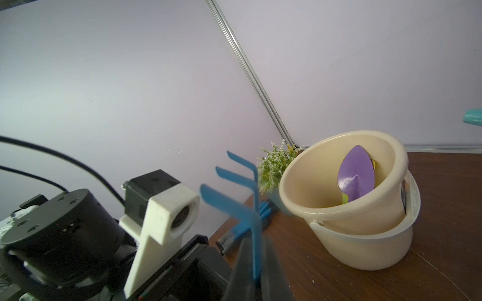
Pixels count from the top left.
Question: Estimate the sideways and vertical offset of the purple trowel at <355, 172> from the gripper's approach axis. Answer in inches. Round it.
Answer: 8 right; 4 down

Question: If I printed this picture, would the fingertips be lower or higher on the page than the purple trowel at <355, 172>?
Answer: lower

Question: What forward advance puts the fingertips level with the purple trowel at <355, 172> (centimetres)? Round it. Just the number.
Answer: 23

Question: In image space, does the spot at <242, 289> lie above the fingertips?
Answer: no

